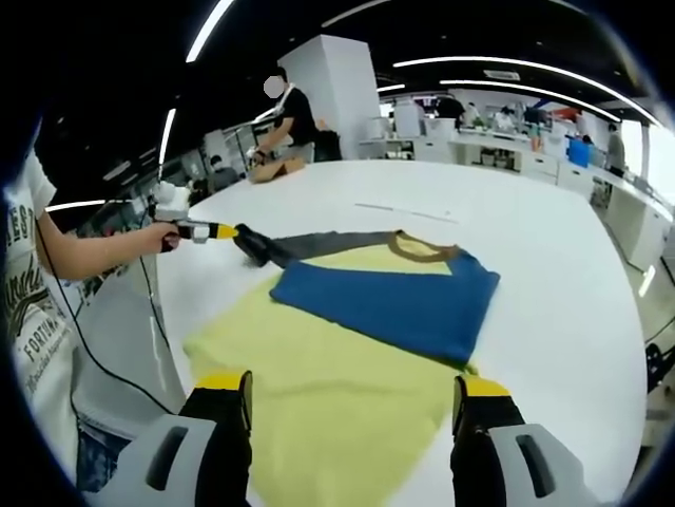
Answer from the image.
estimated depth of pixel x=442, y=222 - 45.6 cm
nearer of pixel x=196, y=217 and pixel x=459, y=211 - Pixel x=459, y=211
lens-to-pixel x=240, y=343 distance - 28.0 cm
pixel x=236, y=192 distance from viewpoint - 126.8 cm
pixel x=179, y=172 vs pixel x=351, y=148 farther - Pixel x=179, y=172
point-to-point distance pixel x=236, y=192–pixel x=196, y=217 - 33.4 cm
